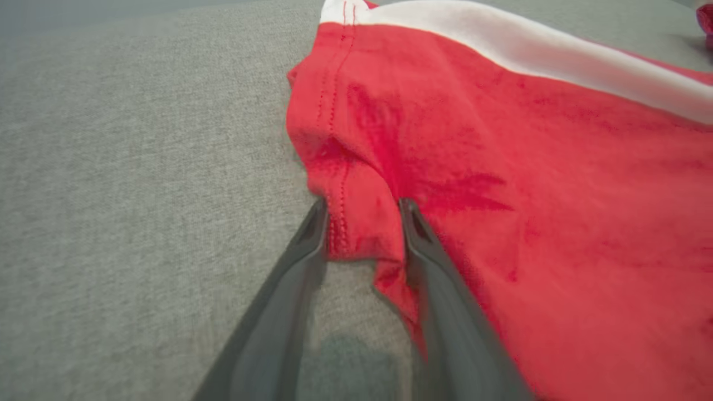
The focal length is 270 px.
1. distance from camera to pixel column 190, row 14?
5.5 in
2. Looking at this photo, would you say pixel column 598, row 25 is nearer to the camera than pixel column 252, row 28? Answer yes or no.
no
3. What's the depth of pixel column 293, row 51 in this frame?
5.4 in
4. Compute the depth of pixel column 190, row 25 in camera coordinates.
5.3 in
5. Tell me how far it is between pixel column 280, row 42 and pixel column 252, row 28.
0.7 in
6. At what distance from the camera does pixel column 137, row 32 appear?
5.1 in
